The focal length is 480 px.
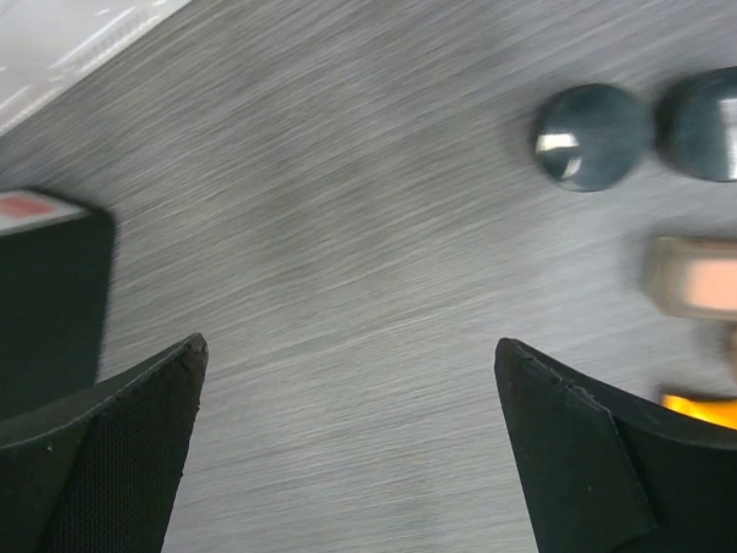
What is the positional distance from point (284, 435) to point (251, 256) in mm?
126

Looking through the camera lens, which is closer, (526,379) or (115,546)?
(115,546)

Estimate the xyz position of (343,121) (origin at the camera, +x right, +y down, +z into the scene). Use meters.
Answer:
(-0.013, -0.082, 0.256)

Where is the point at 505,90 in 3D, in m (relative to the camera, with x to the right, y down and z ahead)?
(0.067, -0.090, 0.233)

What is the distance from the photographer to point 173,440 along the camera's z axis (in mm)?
120

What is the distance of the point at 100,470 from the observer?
3.34 inches

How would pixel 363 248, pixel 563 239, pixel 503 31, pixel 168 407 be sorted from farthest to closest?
pixel 363 248 → pixel 563 239 → pixel 503 31 → pixel 168 407

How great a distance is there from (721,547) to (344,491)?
0.29m

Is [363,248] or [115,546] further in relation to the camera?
[363,248]

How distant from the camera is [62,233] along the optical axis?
276mm

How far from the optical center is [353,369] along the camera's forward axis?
0.30m

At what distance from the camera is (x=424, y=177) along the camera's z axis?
0.836ft

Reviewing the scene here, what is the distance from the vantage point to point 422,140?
249mm

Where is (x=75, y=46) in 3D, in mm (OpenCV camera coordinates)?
(-161, -126, 262)

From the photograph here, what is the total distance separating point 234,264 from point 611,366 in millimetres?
226

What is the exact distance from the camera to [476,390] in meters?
0.28

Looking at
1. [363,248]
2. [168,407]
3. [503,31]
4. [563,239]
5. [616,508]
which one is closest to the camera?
[616,508]

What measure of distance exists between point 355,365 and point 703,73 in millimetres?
230

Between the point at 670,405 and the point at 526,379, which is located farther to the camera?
the point at 670,405

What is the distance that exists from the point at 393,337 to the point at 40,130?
10.22 inches

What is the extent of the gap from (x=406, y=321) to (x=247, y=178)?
0.12 meters

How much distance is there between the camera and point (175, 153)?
286 millimetres

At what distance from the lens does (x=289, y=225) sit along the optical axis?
0.922ft
